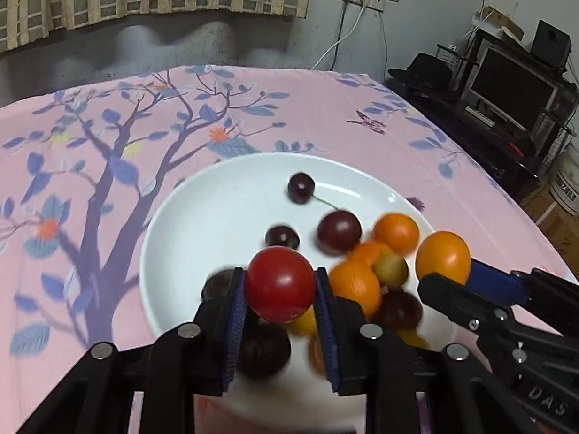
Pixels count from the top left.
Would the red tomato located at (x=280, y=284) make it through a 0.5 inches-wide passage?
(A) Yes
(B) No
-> B
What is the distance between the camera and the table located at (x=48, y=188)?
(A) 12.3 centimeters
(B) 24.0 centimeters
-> B
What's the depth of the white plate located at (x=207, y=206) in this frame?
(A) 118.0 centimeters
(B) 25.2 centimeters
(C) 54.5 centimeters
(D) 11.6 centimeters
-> B
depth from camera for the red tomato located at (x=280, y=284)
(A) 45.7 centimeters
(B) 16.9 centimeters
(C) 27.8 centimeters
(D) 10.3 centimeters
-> D
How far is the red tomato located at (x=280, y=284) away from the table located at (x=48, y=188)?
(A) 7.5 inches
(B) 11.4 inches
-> B
